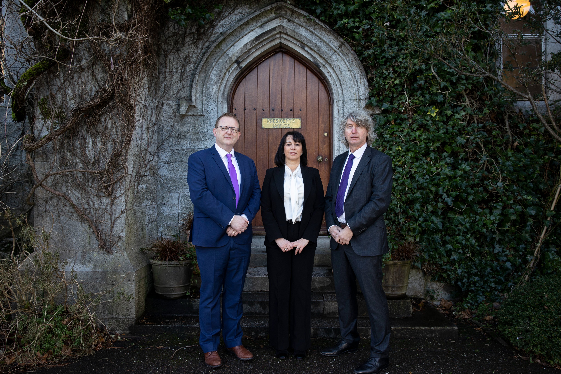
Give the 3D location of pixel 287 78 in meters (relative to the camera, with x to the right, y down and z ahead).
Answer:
(0.09, -1.39, 4.22)

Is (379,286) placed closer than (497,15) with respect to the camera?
Yes

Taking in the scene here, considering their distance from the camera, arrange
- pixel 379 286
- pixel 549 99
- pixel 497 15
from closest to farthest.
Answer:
pixel 379 286, pixel 497 15, pixel 549 99

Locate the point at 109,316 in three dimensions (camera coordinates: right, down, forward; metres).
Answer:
(-1.59, 1.20, 3.05)

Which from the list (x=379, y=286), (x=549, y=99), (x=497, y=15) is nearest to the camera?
(x=379, y=286)

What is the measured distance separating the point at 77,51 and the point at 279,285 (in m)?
2.97

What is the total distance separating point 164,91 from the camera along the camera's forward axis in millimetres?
3912

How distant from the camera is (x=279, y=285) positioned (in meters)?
2.48

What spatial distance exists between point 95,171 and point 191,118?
125 cm

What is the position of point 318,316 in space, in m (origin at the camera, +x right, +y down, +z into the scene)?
(0.36, 1.25, 3.16)

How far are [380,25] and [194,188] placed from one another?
281 centimetres

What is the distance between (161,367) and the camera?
2490 mm

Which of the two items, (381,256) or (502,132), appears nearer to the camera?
(381,256)

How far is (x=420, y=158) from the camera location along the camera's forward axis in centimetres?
371

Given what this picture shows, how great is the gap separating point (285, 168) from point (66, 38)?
7.08 ft

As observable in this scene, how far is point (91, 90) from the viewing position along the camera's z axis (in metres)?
3.22

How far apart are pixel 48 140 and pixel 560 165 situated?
5347 mm

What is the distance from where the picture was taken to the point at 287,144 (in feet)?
8.26

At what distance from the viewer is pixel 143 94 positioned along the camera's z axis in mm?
3549

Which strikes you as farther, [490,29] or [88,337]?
[490,29]

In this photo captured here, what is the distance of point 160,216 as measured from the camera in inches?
155

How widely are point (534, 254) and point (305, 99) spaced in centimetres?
311

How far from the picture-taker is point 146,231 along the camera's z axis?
3.75 metres
